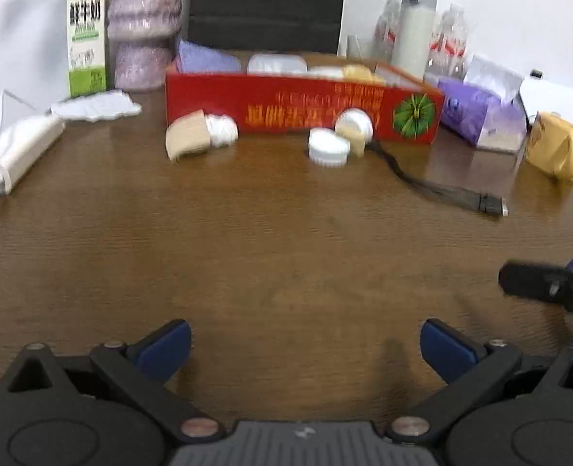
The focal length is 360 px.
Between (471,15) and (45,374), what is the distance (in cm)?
87.9

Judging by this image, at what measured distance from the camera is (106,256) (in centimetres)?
20.6

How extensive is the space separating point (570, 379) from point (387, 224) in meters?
0.197

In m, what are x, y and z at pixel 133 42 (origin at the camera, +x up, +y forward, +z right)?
(0.313, 0.500, -0.258)

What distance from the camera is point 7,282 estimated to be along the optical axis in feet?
0.578

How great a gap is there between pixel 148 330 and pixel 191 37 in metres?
0.511

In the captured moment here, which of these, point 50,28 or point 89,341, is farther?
point 50,28

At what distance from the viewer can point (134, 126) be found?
0.395 meters

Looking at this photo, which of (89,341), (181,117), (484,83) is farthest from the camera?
(484,83)

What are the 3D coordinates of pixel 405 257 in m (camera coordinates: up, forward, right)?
(-0.016, 0.229, 0.079)

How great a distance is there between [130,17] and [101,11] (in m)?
0.076

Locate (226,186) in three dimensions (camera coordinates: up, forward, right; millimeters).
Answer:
(38, 289, -49)

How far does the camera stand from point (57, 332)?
0.155 m

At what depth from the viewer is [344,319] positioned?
0.599ft

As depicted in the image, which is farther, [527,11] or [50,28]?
[527,11]

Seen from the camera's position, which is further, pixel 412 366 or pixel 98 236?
pixel 98 236

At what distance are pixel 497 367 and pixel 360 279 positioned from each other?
13.4cm

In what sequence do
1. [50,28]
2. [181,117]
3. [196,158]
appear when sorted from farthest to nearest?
[50,28] > [181,117] > [196,158]

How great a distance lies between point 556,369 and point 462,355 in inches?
1.32

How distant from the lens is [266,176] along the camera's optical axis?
0.308m

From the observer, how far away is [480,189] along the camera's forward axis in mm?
335

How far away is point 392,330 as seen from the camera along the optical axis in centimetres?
17.8

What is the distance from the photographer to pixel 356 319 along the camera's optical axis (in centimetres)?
18.3
